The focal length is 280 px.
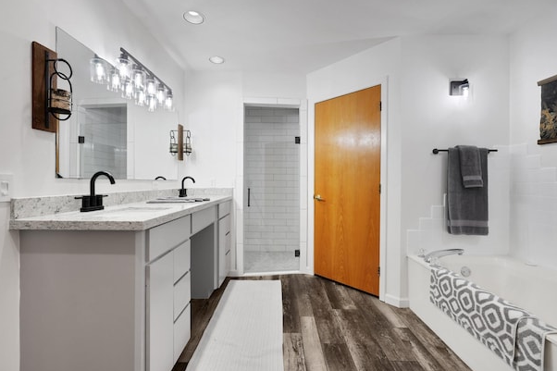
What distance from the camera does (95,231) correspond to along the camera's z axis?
1157mm

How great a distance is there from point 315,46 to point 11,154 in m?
2.40

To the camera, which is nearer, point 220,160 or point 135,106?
point 135,106

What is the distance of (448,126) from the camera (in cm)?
244

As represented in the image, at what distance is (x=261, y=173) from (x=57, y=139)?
2.89 meters

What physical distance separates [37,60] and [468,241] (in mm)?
3207

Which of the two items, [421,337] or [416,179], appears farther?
[416,179]

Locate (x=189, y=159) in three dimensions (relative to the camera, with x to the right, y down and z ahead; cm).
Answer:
(-104, -30, 322)

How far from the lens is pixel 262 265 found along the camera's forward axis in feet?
11.7

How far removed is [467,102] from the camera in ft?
8.01

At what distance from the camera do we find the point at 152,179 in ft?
8.14

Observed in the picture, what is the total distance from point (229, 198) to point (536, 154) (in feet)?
8.96

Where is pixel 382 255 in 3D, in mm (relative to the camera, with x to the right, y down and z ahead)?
(959, 650, 2575)

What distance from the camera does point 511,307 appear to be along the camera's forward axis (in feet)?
4.43

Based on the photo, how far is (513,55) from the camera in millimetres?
2411

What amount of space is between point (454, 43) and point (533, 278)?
1982 mm

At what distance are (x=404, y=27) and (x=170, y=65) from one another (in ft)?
7.26

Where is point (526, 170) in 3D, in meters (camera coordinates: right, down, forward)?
(2.03, -0.12, 2.30)

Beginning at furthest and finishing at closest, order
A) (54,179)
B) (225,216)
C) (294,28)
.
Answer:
1. (225,216)
2. (294,28)
3. (54,179)

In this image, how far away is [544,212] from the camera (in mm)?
2147

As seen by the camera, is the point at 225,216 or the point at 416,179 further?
the point at 225,216

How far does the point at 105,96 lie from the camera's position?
5.93 ft

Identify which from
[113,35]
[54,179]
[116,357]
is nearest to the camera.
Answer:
[116,357]
